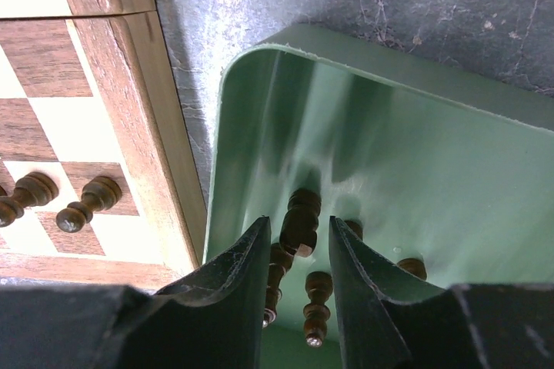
left or right the chessboard located at (81,121): left
end effector lateral offset to the green tray located at (475,169): 3 in right
fingertips to the chessboard located at (81,121) along approach axis: 1 in
